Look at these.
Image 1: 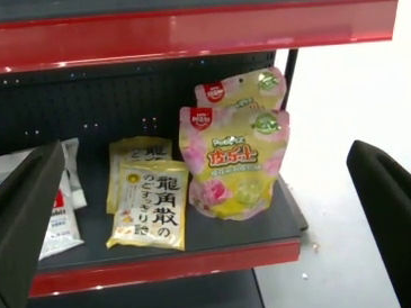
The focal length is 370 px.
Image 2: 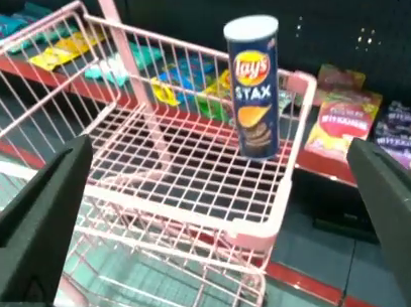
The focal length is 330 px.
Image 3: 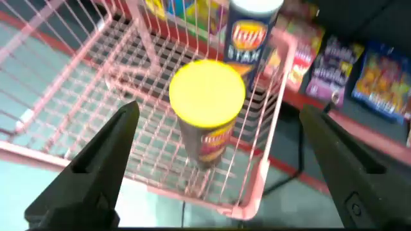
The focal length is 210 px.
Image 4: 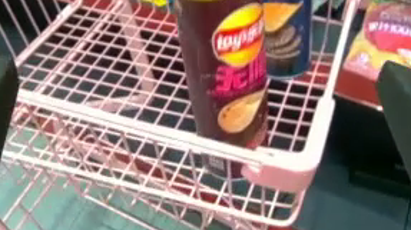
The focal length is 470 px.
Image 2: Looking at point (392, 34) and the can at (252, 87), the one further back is point (392, 34).
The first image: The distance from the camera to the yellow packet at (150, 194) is 68 centimetres.
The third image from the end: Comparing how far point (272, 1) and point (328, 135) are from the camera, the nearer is point (328, 135).
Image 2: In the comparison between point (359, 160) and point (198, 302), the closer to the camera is point (359, 160).
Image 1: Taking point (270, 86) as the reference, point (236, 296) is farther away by 34 centimetres.
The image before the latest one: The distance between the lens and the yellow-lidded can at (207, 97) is 20 centimetres.
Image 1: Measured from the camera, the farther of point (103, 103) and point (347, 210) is point (347, 210).
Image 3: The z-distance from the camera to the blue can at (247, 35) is 28 centimetres.
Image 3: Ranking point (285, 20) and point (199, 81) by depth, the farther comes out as point (285, 20).
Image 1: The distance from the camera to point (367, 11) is 35 centimetres.
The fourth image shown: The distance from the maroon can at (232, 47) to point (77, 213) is 86 centimetres.
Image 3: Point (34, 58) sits 110 centimetres from the camera.
